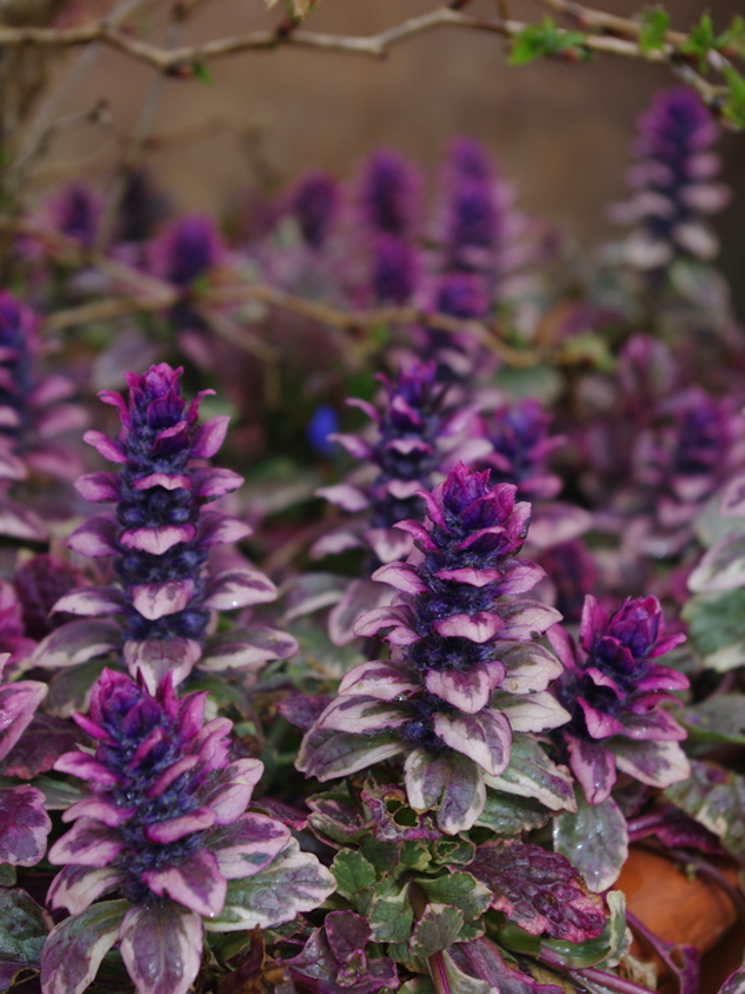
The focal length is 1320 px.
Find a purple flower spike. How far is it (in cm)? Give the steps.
Pixel: (447, 657)
Edges: (409, 801), (502, 483)
Apparent size = √((502 − 409)² + (801 − 483)²) = 331 px
Actual size ≈ 8.1 cm
Distance from the camera = focal length × actual size ÷ apparent size = 1320 × 8.1 ÷ 331 = 32.3 cm
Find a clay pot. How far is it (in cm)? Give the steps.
Pixel: (682, 910)
Edges: (629, 852), (736, 968)
Apparent size = √((736 − 629)² + (968 − 852)²) = 158 px
Actual size ≈ 4.5 cm
Distance from the camera = focal length × actual size ÷ apparent size = 1320 × 4.5 ÷ 158 = 37.6 cm
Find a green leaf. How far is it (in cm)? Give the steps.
Pixel: (275, 892)
Edges: (204, 927), (324, 867)
Apparent size = √((324 − 204)² + (927 − 867)²) = 134 px
Actual size ≈ 3.2 cm
Distance from the camera = focal length × actual size ÷ apparent size = 1320 × 3.2 ÷ 134 = 31.5 cm
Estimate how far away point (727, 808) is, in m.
0.372
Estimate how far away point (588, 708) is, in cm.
33.8
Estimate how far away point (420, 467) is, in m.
0.388
